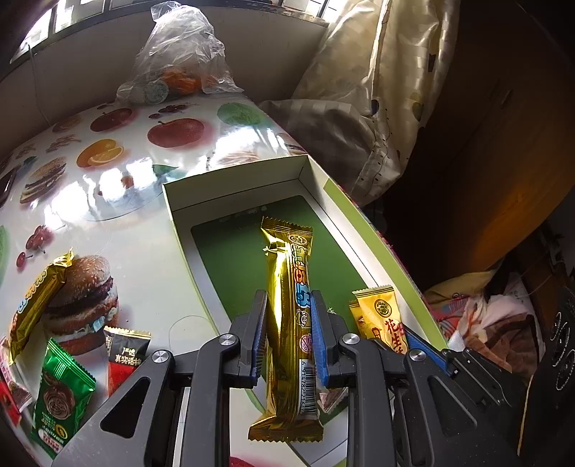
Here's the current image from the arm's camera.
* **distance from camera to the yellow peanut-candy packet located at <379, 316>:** 13.6 cm.
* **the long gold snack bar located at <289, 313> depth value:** 10.2 cm.
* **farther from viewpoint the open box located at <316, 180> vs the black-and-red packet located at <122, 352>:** The open box.
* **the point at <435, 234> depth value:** 73.7 cm.
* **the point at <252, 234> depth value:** 19.0 cm.
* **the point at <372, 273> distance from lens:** 19.8 cm.
